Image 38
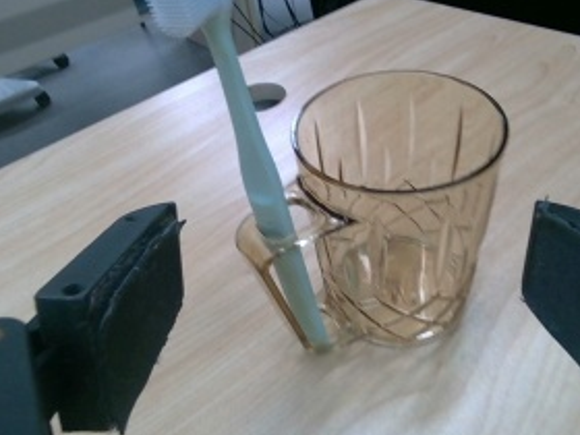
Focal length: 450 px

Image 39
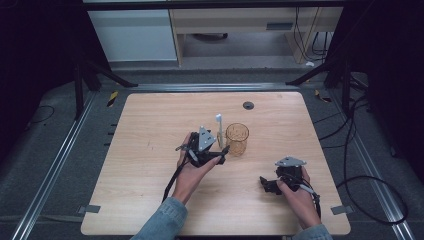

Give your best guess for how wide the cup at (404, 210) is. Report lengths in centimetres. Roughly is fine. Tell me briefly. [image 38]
7 centimetres, roughly.
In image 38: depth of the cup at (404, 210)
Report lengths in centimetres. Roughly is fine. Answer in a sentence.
The cup at (404, 210) sits about 14 centimetres away.
